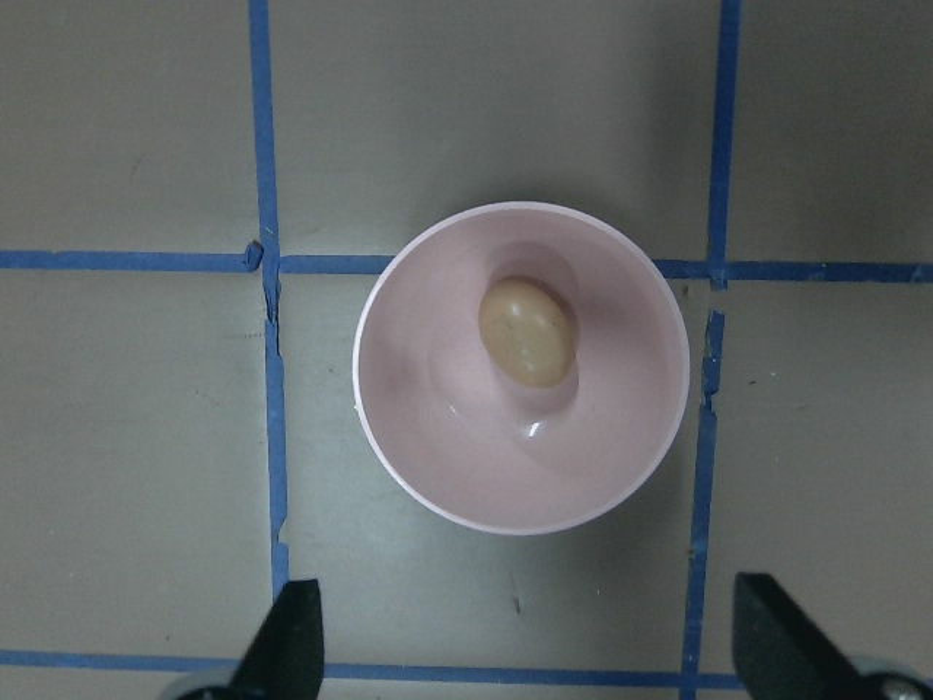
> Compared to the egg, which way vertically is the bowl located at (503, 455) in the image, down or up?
down
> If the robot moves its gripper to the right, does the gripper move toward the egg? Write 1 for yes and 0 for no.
1
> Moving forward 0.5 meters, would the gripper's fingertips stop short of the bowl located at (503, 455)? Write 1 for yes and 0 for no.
0
